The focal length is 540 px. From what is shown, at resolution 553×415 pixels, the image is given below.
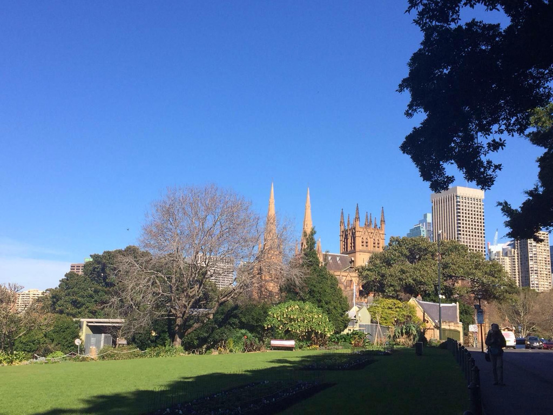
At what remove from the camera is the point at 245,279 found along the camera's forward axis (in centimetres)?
3519

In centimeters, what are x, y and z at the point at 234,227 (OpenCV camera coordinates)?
(-283, 137, 3619)

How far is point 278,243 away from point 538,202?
2161cm

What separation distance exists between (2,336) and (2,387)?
18518 mm

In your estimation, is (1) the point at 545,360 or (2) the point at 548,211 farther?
(1) the point at 545,360

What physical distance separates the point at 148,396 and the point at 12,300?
26.1 metres

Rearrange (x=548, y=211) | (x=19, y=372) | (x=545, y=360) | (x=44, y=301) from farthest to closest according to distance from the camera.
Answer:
(x=44, y=301) > (x=545, y=360) > (x=19, y=372) > (x=548, y=211)

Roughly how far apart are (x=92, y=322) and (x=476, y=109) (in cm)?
3986

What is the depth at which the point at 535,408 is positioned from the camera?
10992 mm

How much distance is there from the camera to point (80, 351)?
1468 inches

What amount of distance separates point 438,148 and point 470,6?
3.38 metres

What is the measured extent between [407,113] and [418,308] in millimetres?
42330

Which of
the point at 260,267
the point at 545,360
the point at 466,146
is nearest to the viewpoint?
the point at 466,146

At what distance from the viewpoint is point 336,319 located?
42.1 m

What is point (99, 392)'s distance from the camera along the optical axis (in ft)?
45.3

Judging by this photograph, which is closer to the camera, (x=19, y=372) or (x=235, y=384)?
(x=235, y=384)

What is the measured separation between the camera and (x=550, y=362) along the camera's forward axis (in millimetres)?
26469

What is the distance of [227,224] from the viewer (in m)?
36.1

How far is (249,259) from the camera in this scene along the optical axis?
119 feet

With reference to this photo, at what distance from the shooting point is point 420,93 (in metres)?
13.6

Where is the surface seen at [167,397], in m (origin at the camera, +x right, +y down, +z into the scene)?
(-2.48, 4.34, 12.22)

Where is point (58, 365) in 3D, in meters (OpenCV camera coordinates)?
(-10.54, 7.61, 25.91)
